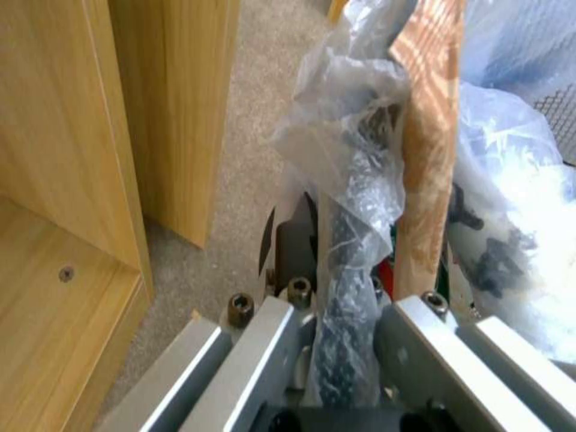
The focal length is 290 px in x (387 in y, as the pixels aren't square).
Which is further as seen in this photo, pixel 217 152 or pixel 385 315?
pixel 217 152

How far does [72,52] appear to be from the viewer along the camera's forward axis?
166mm

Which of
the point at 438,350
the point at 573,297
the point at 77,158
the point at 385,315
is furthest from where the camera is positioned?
the point at 77,158

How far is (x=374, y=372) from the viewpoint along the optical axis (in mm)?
98

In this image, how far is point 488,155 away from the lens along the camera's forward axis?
6.60 inches

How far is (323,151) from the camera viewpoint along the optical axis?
0.102m

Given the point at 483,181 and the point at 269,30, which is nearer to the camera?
the point at 483,181

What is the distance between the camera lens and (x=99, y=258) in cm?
34.9

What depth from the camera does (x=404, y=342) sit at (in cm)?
8.7

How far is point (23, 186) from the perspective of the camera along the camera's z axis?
1.008 ft

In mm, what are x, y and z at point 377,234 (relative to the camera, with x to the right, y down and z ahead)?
(30, 4, 96)

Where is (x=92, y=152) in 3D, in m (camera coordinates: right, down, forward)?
(-0.150, -0.038, 0.223)

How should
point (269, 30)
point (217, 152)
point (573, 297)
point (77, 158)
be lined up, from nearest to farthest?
point (573, 297)
point (77, 158)
point (217, 152)
point (269, 30)

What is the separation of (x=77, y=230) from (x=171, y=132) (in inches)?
5.51

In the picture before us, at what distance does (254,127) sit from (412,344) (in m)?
0.610

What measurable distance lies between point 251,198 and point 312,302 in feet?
1.592

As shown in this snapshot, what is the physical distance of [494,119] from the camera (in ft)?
0.563

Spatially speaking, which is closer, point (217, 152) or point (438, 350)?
point (438, 350)

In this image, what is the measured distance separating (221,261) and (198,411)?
1.487 feet

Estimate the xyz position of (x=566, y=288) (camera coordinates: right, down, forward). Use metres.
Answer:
(0.157, 0.029, 0.162)

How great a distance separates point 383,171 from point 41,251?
0.397 meters

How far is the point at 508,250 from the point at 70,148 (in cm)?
31.1

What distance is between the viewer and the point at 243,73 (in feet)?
2.350
